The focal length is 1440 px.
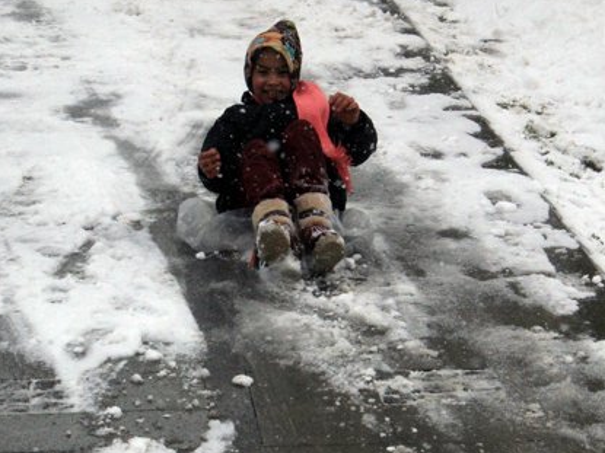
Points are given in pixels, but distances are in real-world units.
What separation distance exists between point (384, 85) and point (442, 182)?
145 centimetres

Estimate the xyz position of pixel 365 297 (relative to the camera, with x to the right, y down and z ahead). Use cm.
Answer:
(26, 29, 588)

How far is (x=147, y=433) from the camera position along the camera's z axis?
4868mm

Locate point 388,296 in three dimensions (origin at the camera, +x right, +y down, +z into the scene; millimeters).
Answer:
(352, 286, 5898)

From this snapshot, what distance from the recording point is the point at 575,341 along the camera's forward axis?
5621mm

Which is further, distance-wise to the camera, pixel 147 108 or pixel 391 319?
pixel 147 108

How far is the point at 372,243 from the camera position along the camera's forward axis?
6.38 metres

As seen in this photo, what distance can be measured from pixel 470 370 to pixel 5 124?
3.20 metres

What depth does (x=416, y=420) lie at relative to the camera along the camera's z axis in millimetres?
5012

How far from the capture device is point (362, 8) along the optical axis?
32.1ft

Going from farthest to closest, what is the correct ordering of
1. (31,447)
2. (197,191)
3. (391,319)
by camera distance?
(197,191) > (391,319) > (31,447)

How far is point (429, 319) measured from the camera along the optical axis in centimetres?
573

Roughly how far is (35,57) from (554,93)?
10.0 ft

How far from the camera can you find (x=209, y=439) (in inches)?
191

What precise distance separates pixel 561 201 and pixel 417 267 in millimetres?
1093

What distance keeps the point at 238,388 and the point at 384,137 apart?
2.70 meters

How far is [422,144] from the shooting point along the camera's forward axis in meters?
7.52

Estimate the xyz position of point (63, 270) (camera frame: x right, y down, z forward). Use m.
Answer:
(-0.99, 0.18, 5.95)

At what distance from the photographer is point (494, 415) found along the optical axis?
16.6 ft

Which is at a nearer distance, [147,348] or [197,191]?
[147,348]

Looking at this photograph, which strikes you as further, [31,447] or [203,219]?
[203,219]

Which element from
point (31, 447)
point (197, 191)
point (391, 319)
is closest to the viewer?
point (31, 447)

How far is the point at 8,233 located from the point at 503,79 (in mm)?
3527
